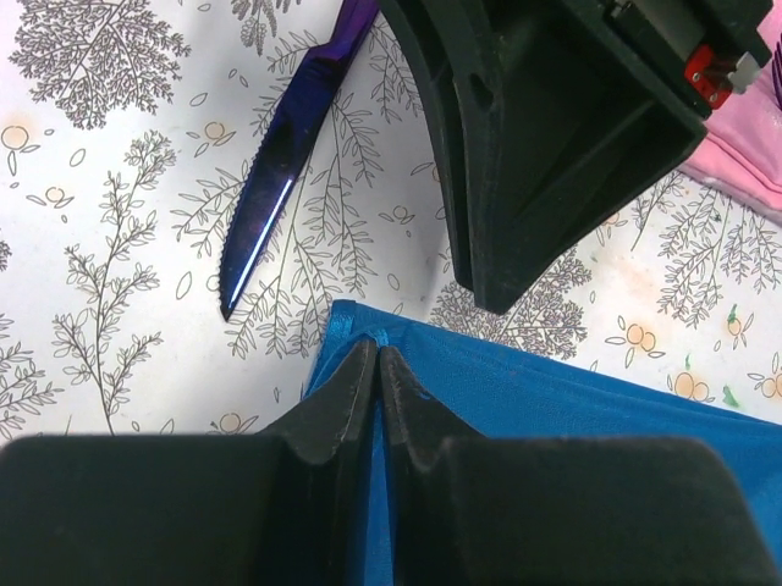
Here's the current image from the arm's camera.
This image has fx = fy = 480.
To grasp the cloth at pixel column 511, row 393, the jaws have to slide right.
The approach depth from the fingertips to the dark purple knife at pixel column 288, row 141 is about 9.3 centimetres.
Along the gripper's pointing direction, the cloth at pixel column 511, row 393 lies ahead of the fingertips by 1.6 centimetres.
